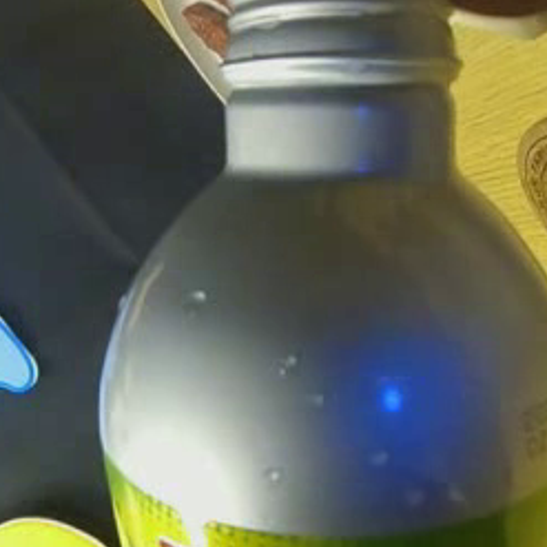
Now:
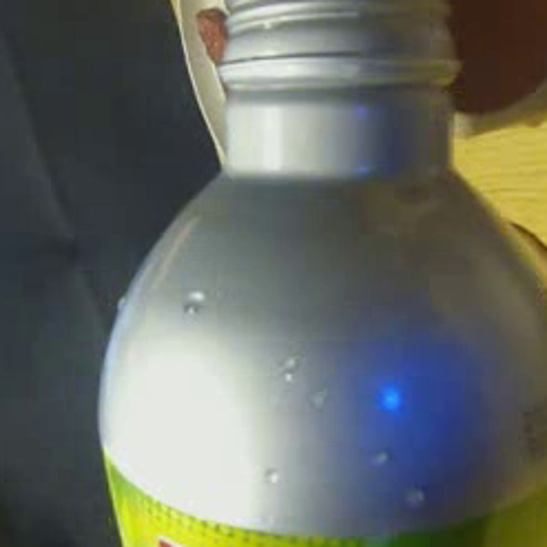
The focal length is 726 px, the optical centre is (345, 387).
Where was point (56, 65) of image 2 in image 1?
[59, 104]
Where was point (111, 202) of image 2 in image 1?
[164, 216]
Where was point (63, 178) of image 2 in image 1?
[109, 207]
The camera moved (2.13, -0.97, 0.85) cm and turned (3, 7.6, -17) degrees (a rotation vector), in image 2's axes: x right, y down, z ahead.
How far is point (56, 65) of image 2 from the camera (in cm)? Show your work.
Same point in image 1: (59, 104)
Lens distortion: too large to triangulate
Depth: about 67.2 cm
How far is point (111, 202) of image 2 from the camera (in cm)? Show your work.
Same point in image 1: (164, 216)
Lens distortion: too large to triangulate
Depth: about 72.2 cm
